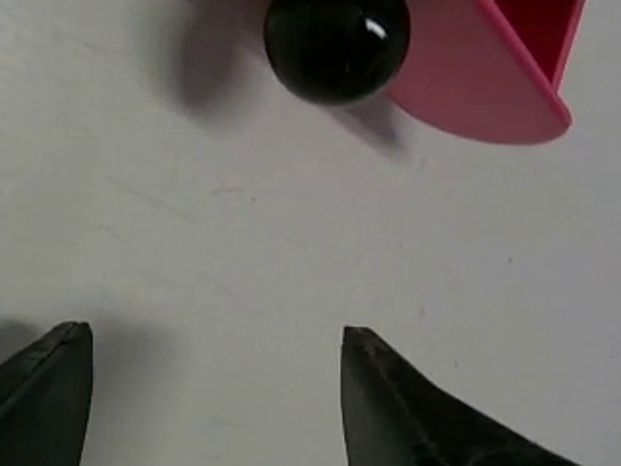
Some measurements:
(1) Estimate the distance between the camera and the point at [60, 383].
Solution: about 120 mm
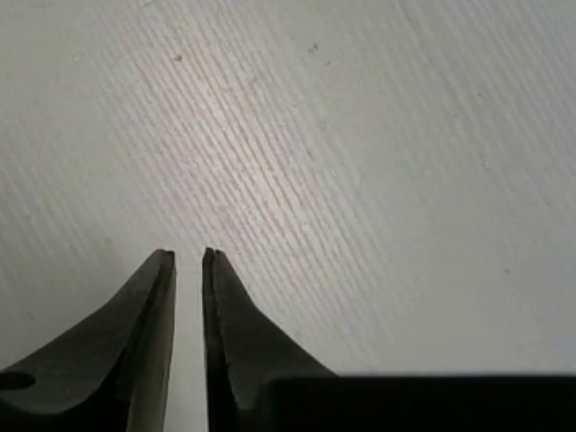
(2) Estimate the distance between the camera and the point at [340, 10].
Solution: about 255 mm
